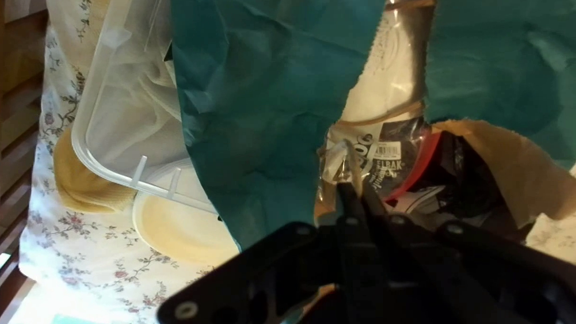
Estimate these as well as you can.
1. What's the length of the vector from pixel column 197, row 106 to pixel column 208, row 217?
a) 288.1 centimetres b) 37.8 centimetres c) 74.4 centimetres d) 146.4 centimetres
b
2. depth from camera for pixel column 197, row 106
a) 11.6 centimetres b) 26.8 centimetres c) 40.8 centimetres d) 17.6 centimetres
b
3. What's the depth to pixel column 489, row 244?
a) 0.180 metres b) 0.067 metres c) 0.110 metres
c
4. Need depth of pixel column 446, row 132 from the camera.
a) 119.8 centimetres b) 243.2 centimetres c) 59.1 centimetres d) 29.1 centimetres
d
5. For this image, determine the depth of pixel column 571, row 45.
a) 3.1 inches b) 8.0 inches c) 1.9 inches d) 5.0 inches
b
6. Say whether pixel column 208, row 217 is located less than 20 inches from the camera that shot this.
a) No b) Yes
a
